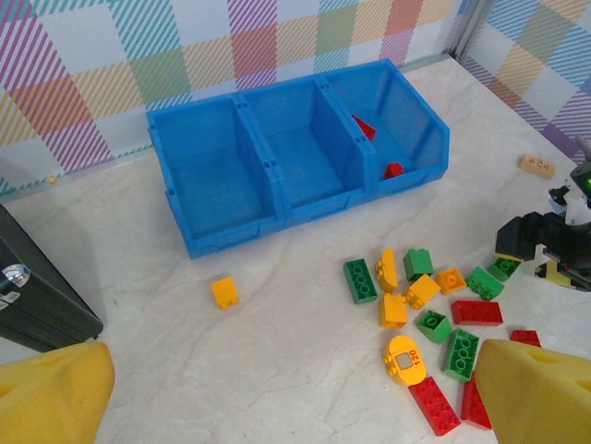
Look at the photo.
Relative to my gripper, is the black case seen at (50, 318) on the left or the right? Left.
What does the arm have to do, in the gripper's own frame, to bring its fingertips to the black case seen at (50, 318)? Left 26.2cm, down 19.3cm, forward 23.9cm.
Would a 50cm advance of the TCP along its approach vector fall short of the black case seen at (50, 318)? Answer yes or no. No.
